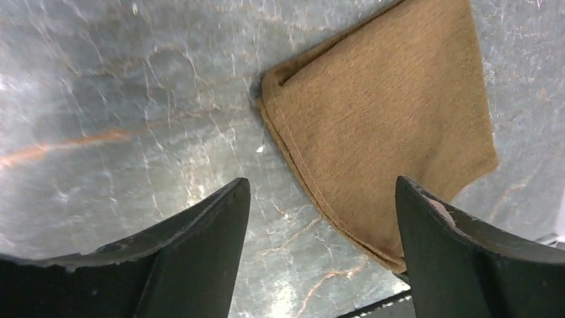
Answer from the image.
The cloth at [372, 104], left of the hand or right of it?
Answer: Right.
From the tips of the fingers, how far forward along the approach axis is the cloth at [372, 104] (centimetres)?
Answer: 11 centimeters.
